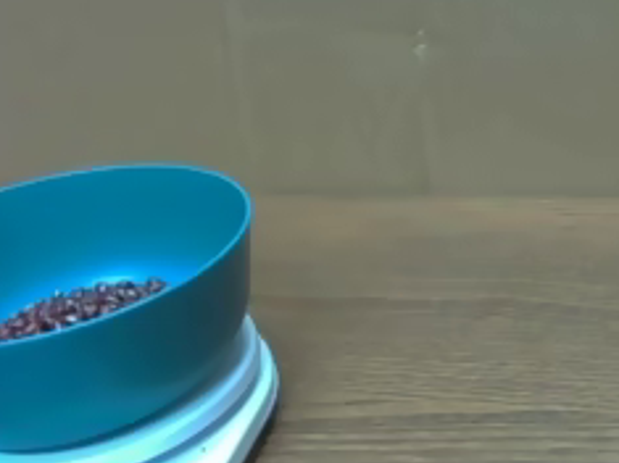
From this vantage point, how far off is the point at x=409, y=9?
59.5 centimeters or so.
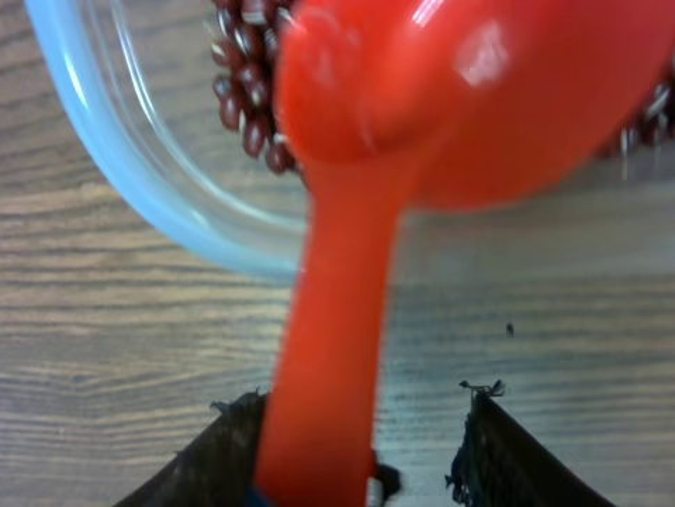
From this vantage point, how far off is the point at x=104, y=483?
20.3 centimeters or so.
